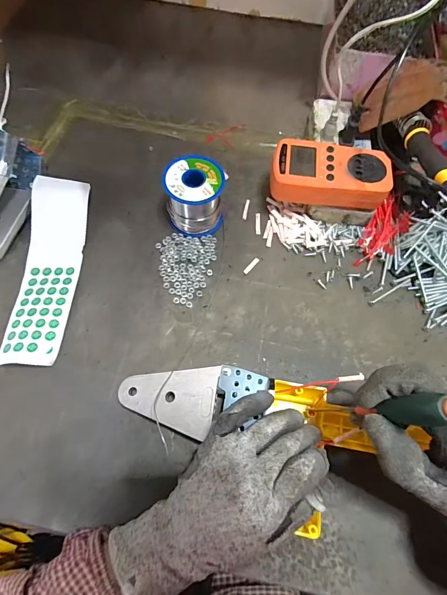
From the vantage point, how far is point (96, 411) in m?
0.302

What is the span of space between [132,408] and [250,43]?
1.981 feet

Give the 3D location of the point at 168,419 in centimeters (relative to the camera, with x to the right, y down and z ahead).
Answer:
(-4.8, 10.9, 28.6)

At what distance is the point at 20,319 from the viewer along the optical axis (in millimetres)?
327

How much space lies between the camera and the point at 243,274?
0.369 m

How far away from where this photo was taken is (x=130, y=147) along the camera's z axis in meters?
0.439

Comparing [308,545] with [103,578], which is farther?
[308,545]

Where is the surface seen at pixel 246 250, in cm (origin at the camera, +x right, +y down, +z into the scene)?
(2.7, -5.6, 38.1)

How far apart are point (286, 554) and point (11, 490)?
0.786 feet

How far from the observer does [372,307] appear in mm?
360

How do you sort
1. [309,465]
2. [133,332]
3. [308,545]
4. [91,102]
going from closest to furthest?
[309,465] → [308,545] → [133,332] → [91,102]

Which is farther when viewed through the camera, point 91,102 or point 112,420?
point 91,102

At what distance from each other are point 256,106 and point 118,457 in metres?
0.495

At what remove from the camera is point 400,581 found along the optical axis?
26.1 cm

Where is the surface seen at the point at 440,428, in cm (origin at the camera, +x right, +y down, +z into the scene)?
(11.9, 7.2, 17.6)

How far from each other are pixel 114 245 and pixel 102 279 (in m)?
0.045

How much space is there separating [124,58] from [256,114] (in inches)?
9.63

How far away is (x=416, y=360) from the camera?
1.112 ft

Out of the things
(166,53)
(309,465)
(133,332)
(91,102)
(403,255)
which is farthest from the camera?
(166,53)

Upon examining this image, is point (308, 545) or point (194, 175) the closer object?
point (308, 545)

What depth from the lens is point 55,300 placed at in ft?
1.108

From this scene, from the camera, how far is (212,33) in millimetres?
549

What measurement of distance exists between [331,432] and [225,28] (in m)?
0.649
